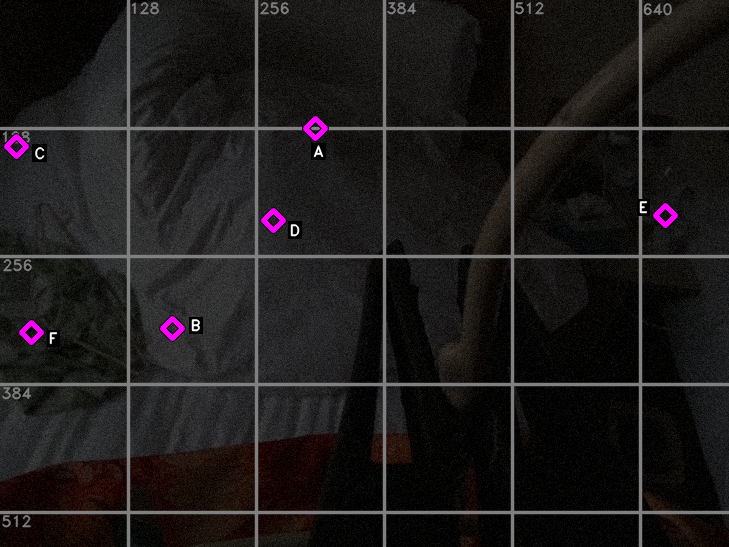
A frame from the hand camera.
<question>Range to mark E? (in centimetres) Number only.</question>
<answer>163.5</answer>
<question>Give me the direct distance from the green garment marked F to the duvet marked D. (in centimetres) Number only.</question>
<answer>45.7</answer>
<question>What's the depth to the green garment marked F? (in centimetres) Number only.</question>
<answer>107.8</answer>
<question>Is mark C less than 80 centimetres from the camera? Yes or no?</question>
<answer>No</answer>
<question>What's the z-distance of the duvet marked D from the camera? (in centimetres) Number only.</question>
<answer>100.2</answer>
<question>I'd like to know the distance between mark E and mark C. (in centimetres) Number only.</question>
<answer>151.0</answer>
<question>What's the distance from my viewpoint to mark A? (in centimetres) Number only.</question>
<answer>111.4</answer>
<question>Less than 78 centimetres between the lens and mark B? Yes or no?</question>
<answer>No</answer>
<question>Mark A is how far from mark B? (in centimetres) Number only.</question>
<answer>41.4</answer>
